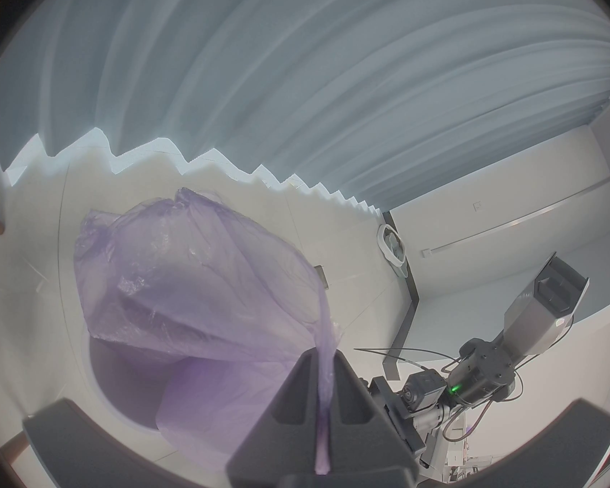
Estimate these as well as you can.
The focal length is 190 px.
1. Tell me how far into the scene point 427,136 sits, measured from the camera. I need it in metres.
Roughly 0.704 metres.
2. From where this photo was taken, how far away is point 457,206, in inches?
Roughly 55.6 inches.
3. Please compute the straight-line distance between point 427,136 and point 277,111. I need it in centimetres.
Roughly 70.7 centimetres.
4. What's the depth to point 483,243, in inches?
Roughly 51.2 inches.
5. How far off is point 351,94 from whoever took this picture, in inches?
Roughly 18.6 inches.
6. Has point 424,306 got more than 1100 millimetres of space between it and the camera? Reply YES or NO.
YES.
